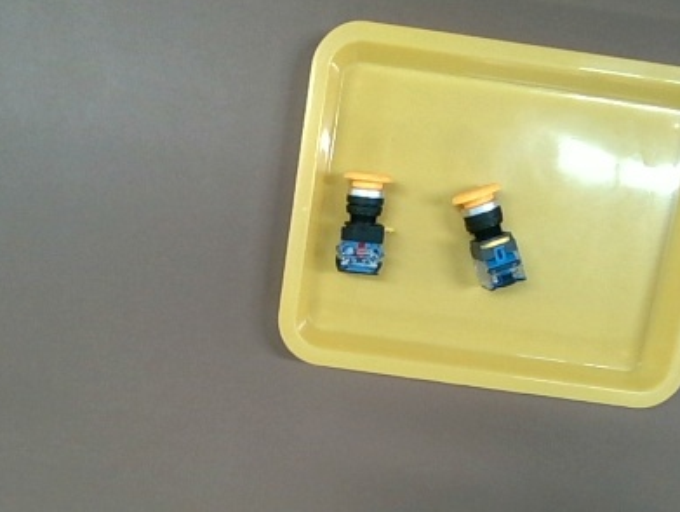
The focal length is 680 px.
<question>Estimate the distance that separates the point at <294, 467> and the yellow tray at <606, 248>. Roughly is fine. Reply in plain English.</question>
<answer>About 318 mm.</answer>
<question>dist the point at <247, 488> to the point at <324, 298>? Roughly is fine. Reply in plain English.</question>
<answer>179 mm or so.</answer>
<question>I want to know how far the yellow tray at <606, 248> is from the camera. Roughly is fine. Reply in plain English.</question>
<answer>Close to 567 mm.</answer>
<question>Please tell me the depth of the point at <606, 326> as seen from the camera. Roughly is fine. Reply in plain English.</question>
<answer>It's roughly 572 mm from the lens.</answer>
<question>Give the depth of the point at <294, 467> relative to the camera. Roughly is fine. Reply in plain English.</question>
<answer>Roughly 567 mm.</answer>
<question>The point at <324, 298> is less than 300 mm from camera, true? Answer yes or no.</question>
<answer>No.</answer>
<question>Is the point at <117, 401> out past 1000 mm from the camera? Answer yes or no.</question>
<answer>No.</answer>
